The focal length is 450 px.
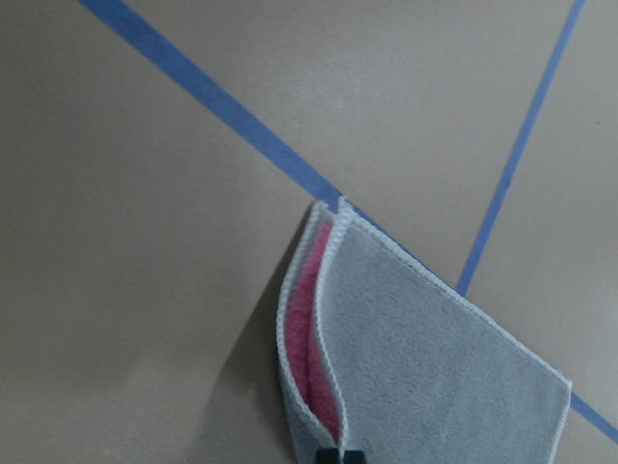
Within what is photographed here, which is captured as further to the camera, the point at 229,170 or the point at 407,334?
the point at 407,334

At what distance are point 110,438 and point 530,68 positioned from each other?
312mm

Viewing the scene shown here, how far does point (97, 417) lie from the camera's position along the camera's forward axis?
154mm

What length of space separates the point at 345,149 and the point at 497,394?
0.180m

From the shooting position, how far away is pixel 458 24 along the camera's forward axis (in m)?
0.253

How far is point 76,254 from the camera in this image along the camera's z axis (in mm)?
149

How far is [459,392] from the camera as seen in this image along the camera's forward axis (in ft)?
0.820

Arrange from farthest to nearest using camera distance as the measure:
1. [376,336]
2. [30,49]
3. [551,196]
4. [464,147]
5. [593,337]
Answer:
[593,337] > [551,196] > [464,147] > [376,336] > [30,49]

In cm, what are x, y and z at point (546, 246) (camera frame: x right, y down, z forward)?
(16.4, 0.9, 31.0)

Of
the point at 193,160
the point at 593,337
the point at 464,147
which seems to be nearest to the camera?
the point at 193,160

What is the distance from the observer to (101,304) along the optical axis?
15.4 cm

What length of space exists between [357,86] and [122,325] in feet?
0.481

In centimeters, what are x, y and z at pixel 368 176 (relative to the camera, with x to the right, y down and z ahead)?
(2.9, -2.8, 21.8)

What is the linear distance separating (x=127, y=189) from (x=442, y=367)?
18.2 centimetres

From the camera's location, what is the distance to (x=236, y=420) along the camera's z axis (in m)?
0.181

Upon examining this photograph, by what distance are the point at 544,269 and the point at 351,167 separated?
0.594ft

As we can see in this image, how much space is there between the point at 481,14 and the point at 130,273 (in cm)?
24.2

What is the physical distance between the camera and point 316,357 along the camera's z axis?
189 mm

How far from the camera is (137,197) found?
15.9 centimetres

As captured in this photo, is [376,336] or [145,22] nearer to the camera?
[145,22]

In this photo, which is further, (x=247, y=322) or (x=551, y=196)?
(x=551, y=196)

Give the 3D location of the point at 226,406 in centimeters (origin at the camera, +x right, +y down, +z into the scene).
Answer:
(-3.3, 6.9, 17.9)

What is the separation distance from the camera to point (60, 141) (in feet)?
0.477
